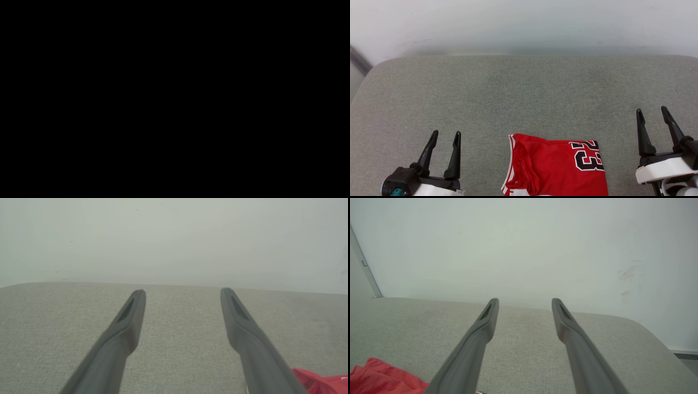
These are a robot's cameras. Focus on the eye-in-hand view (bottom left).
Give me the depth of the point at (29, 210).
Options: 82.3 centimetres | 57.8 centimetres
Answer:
57.8 centimetres
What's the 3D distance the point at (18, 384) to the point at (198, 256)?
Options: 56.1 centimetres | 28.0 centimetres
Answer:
56.1 centimetres
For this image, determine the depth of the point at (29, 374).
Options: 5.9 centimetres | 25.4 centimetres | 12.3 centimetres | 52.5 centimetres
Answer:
25.4 centimetres
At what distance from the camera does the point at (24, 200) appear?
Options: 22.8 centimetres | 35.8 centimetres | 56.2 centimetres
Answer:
56.2 centimetres
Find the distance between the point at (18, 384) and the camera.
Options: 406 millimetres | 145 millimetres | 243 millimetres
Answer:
243 millimetres
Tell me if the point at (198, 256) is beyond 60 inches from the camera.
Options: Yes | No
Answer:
No
